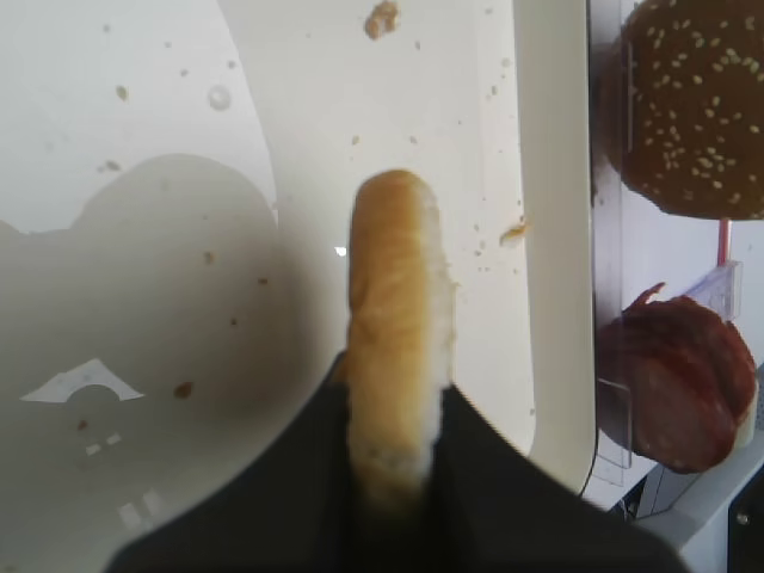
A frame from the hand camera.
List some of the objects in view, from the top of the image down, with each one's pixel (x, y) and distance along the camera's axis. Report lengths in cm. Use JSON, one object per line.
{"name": "seeded burger bun", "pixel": [682, 93], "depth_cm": 19.5}
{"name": "white plastic tray", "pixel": [179, 179], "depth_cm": 14.2}
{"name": "clear plastic container", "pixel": [636, 246], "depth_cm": 29.4}
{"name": "red meat slice", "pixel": [688, 373], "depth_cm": 22.5}

